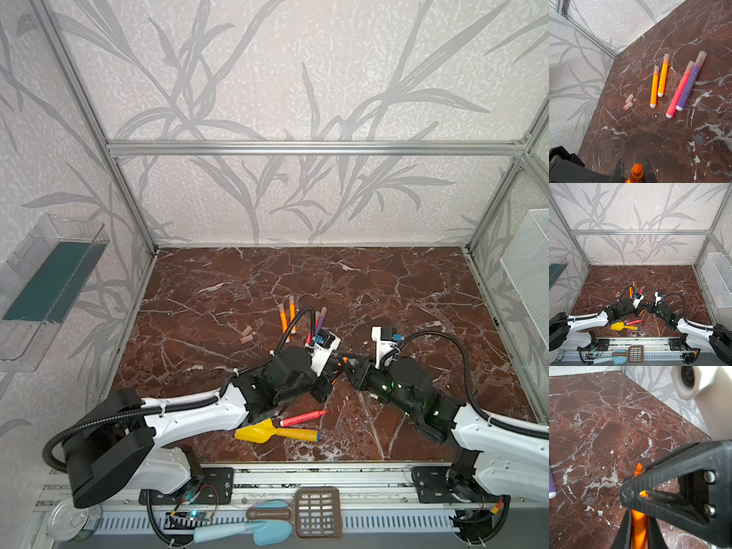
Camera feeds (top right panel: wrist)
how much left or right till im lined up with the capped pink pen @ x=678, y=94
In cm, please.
Probably 10.7 cm right.
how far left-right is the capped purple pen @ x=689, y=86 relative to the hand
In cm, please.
12.6 cm right.
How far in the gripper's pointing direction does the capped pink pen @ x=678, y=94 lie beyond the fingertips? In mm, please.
168 mm from the fingertips.
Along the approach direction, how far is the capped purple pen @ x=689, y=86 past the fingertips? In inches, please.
6.5 in more.
